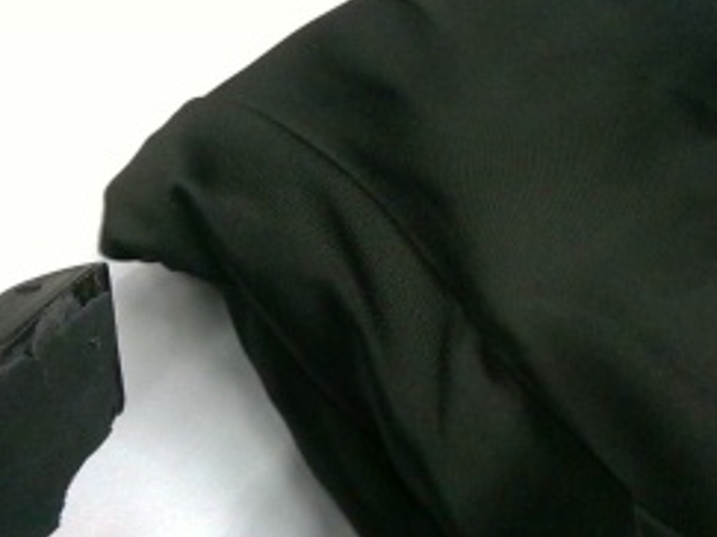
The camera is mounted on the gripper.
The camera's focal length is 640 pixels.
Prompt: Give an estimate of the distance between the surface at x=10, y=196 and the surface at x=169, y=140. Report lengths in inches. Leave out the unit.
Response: 2.7

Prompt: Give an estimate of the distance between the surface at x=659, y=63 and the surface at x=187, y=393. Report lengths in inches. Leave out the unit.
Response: 6.5

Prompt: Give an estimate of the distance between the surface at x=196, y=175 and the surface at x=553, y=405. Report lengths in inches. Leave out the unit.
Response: 3.2

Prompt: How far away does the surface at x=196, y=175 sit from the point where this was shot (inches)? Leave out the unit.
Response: 4.7

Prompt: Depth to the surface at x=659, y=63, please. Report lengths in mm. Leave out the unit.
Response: 191

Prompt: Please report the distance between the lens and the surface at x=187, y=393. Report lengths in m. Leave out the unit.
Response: 0.146

